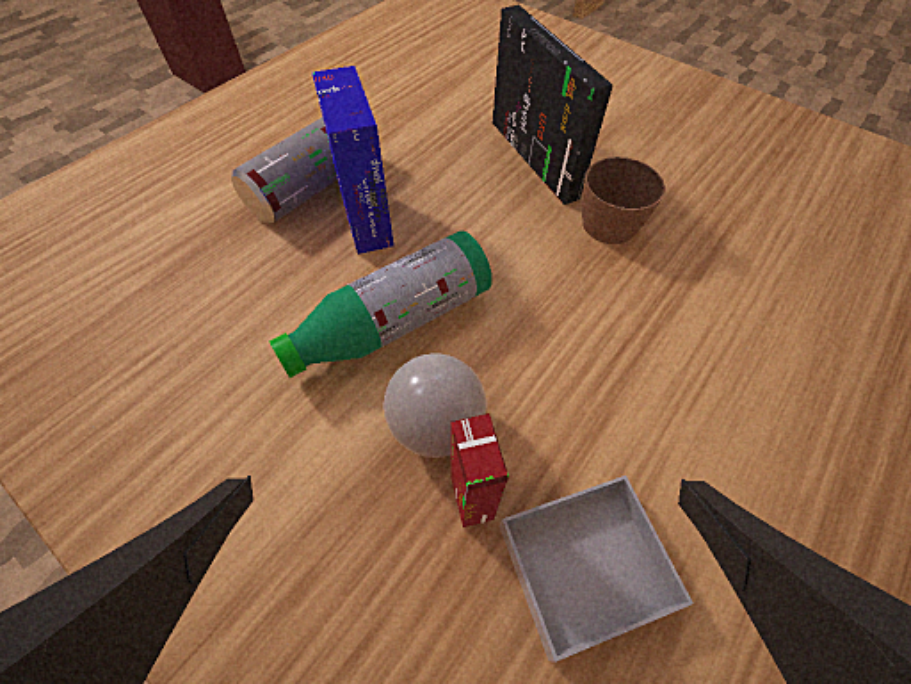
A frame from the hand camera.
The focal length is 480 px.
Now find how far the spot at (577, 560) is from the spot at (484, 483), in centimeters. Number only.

11.1

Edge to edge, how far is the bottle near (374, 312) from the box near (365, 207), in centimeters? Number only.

4.5

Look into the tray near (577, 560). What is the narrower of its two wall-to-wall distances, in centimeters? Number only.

7.1

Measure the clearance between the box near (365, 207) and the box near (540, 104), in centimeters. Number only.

15.5

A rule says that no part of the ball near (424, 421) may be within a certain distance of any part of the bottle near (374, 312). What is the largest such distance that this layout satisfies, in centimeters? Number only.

3.3

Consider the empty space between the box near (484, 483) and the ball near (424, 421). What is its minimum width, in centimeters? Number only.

0.5

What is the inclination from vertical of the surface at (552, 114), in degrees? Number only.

0

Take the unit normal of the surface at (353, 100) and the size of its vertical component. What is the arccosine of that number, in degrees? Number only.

0

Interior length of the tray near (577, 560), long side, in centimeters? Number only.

8.0

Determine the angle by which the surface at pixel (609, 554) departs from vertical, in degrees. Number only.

90

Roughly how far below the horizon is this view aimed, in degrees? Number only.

58

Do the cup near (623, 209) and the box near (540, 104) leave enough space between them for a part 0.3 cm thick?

Yes.

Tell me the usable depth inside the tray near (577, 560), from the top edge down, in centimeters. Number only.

1.8

